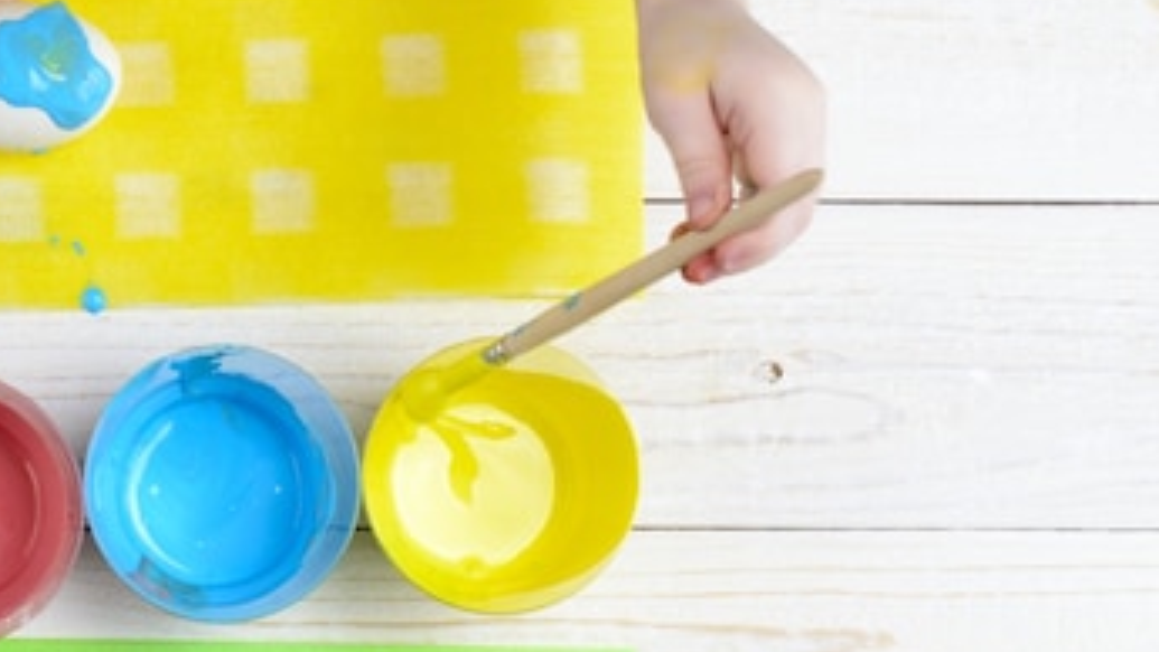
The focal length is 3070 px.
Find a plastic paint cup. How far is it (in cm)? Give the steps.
Position in the image: (223, 485)
Edge pixels: (206, 620), (236, 347)
Apparent size = sqrt((236 - 206)**2 + (620 - 347)**2) = 275 px
Actual size ~ 8.0 cm
Depth = focal length * actual size / apparent size = 3070 * 8.0 / 275 = 89.3 cm
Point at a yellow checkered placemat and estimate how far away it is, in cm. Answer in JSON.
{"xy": [240, 38], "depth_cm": 91.3}
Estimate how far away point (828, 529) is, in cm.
91.0
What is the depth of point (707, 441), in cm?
91.0
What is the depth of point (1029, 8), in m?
0.92
